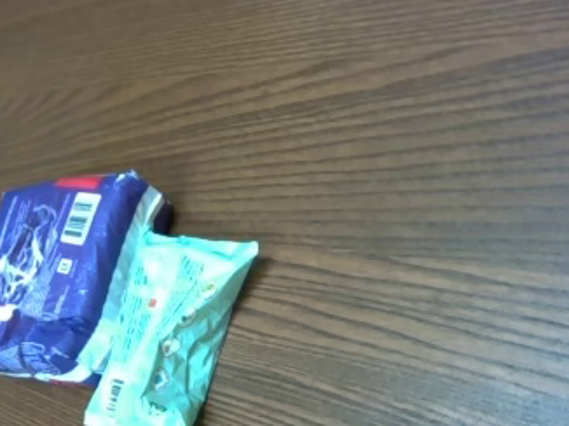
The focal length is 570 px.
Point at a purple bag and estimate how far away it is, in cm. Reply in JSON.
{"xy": [41, 306], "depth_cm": 33.3}
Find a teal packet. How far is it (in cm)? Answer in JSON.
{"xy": [189, 271], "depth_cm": 31.5}
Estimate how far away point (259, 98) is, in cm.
36.5
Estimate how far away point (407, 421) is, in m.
0.260
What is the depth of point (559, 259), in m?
0.245
